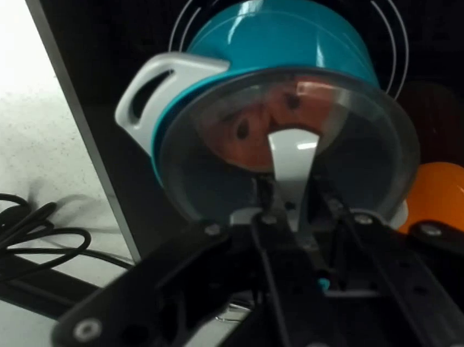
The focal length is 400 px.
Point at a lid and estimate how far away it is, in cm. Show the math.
Location: (301, 111)
Edges: (156, 149), (416, 137)
Span in the image = sqrt((416 - 156)^2 + (149 - 137)^2) = 260 px
Actual span ≈ 11.3 cm
Depth = focal length * actual span / span in the image = 400 * 11.3 / 260 = 17.4 cm
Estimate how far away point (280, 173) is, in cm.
16.5
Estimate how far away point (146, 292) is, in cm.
9.4
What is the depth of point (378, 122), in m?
0.160
